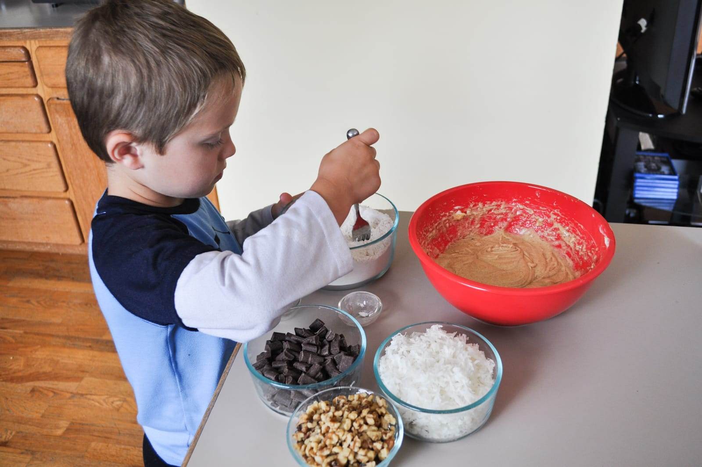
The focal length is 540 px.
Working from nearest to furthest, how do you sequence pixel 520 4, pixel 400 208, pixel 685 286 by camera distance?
pixel 685 286
pixel 520 4
pixel 400 208

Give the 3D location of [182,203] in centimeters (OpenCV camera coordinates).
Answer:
(-29, -5, 94)

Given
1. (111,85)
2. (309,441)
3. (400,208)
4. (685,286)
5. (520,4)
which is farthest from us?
(400,208)

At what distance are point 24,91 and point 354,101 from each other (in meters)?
1.26

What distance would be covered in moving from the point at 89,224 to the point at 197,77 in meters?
1.85

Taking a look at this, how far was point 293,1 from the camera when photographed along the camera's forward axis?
1.89 metres

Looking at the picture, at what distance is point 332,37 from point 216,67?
4.10ft

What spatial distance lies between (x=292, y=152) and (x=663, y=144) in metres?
1.60

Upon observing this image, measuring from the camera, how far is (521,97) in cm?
194

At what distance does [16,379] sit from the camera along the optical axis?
5.97 ft

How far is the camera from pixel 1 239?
250 cm

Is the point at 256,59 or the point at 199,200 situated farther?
the point at 256,59

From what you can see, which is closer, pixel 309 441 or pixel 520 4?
pixel 309 441

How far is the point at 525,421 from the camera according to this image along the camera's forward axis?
0.68m

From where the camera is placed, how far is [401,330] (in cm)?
76

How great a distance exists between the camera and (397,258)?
101 cm

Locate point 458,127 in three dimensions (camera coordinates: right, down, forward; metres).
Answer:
(0.40, -0.39, 2.02)

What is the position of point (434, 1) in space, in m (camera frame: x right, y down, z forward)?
(0.28, -0.78, 1.82)

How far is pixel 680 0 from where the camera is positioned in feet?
5.36

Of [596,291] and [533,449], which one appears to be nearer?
[533,449]

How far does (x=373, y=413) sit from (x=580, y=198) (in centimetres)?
176

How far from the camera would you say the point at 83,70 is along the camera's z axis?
0.76 m

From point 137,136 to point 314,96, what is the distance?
1340 millimetres
